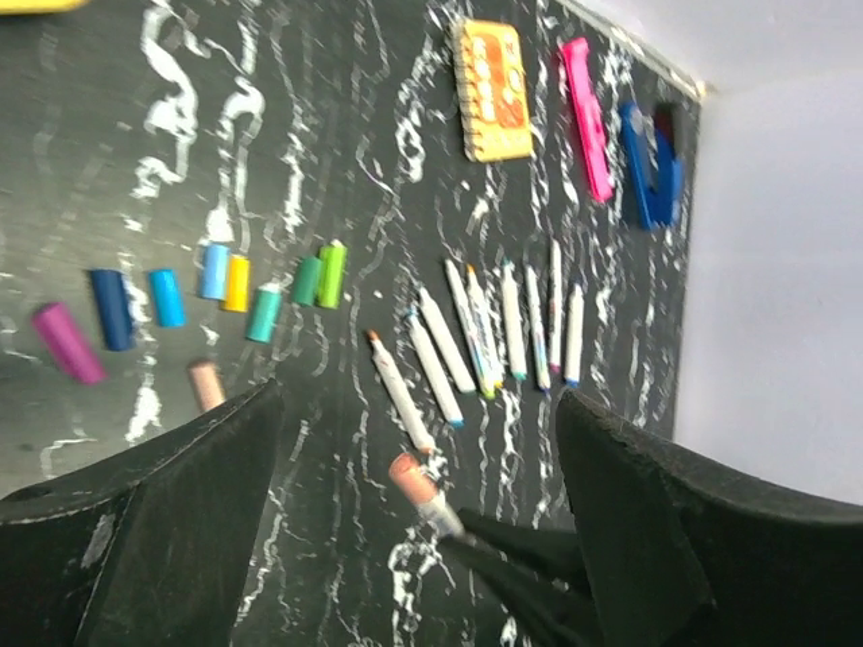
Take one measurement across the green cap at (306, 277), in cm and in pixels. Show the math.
Actual span ≈ 3.1 cm
Opposite edges: (300, 303), (312, 256)
Span in pixels = √((312 − 300)² + (303 − 256)²) = 49 px
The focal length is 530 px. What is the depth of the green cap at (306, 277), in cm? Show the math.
Depth = focal length × actual span / span in pixels = 530 × 3.1 / 49 = 33.5 cm
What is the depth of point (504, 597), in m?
0.290
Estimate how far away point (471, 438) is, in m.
0.464
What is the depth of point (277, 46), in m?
0.315
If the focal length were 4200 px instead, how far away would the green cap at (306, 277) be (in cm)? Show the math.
Depth = focal length × actual span / span in pixels = 4200 × 3.1 / 49 = 265.7 cm
